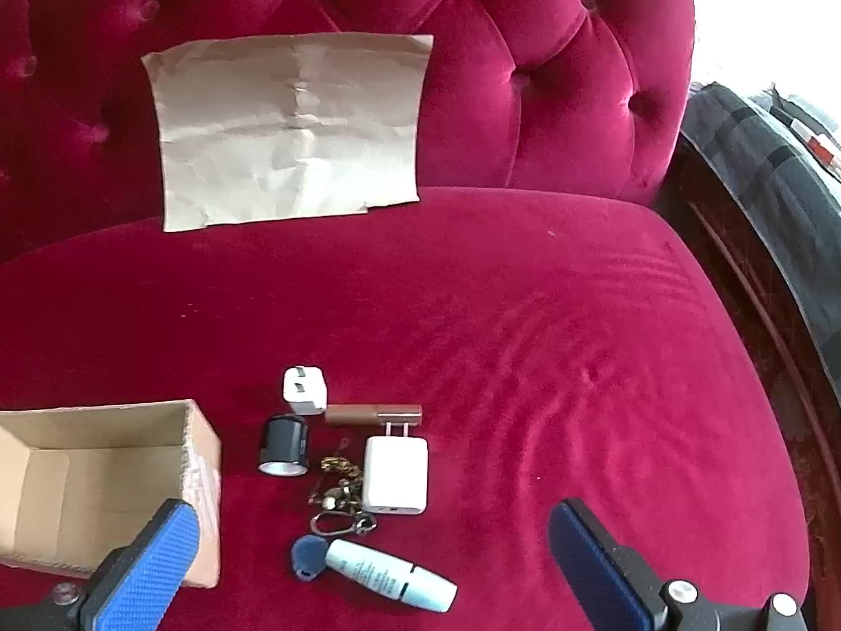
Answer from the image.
(1) In terms of the image's left and right, which way does the white charger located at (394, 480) go to reach the cardboard box located at (65, 484)?
Solution: left
(2) To get the brown tube over to the cardboard box located at (65, 484), would it have to go right or left in the image?
Solution: left
(3) Is the white charger under 0.02 m across?
Solution: no
